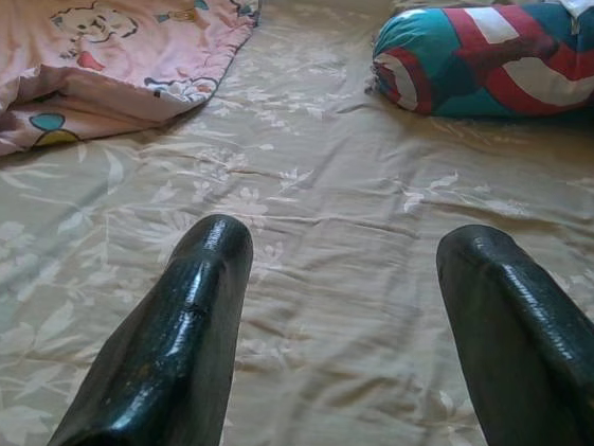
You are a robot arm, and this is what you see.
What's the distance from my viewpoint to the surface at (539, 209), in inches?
25.5 in
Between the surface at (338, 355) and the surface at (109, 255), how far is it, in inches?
11.3 in
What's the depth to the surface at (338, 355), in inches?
17.2 in
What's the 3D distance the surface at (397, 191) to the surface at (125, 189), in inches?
15.6 in
